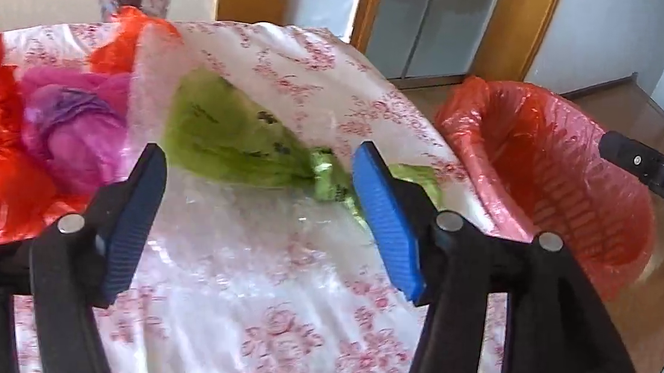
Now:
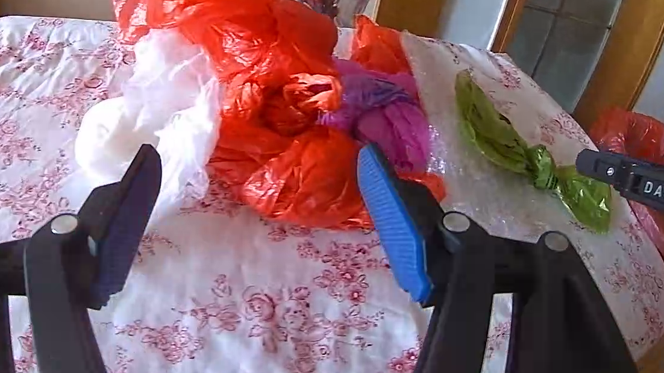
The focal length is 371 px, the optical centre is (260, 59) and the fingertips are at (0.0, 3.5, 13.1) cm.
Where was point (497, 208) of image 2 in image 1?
[233, 236]
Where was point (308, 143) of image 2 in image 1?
out of view
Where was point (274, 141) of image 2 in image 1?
out of view
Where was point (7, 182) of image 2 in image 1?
out of view
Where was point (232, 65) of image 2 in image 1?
out of view
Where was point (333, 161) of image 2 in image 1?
out of view
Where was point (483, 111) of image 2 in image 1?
[221, 113]
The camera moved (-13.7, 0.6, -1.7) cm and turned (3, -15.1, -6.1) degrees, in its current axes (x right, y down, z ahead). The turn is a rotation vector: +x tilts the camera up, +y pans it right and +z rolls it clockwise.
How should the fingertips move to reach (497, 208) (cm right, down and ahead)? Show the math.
Match in image 1: (233, 236)
Lens distortion: too large to triangulate
Depth by eye ≈ 20.8 cm
Right of the camera ≈ 16.8 cm
Down from the camera ≈ 10.6 cm
Offset = (right, down, depth) − fingertips = (16.8, 10.6, 20.8) − (0.0, 3.5, 13.1) = (16.8, 7.1, 7.7) cm
Between the fingers? no
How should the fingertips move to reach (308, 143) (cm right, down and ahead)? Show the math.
Match in image 1: out of view, so can't triangulate
Depth by eye ≈ 19.2 cm
Right of the camera = (x − centre x) × depth / focal length = (308 − 260) × 19.2 / 371 = 2.5 cm
Down from the camera = (y − centre y) × depth / focal length = (143 − 59) × 19.2 / 371 = 4.3 cm
Offset = (right, down, depth) − fingertips = (2.5, 4.3, 19.2) − (0.0, 3.5, 13.1) = (2.5, 0.8, 6.1) cm
Between the fingers? no
